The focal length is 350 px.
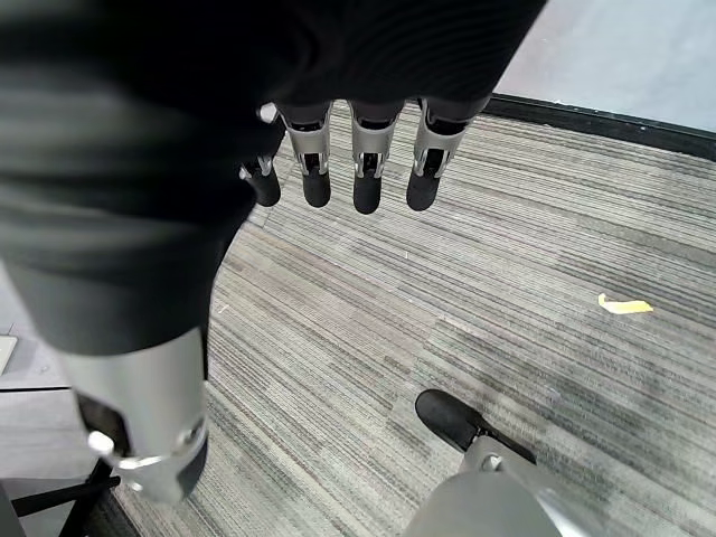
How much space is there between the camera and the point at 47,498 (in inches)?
29.08

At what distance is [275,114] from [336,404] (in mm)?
627

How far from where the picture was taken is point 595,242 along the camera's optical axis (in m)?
0.540

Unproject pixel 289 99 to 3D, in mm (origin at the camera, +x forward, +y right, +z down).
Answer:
(82, -12, -43)

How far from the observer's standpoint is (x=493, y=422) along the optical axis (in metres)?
0.543

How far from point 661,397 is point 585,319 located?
5.19 inches

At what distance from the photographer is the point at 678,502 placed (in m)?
0.439

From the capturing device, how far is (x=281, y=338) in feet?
2.426

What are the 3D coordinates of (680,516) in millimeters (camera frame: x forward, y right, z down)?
(435, 430, 291)

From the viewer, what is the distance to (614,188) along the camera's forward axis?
54.5 centimetres

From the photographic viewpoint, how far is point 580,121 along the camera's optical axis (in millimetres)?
575

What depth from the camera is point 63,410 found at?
2.341 ft

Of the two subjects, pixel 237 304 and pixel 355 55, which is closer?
pixel 355 55

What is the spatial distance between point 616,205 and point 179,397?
2.190 ft

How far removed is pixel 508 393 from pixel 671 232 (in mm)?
327

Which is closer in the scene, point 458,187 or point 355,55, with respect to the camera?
point 355,55

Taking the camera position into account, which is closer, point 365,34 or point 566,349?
point 365,34

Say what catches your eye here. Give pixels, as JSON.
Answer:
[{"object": "small yellow scrap", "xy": [625, 305]}]
